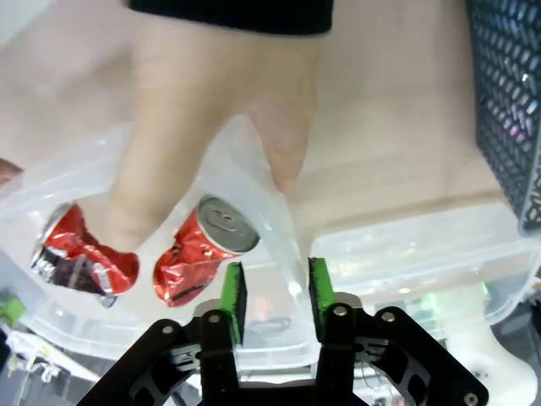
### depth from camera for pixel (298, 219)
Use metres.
Roughly 0.388 metres.

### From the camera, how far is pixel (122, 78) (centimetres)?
It's 26.7 centimetres away.

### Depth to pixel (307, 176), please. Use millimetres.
342 millimetres.

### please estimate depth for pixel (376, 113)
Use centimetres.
Close to 28.3 centimetres.

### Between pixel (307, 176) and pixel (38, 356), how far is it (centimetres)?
212.3 centimetres

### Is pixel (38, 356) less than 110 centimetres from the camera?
No.

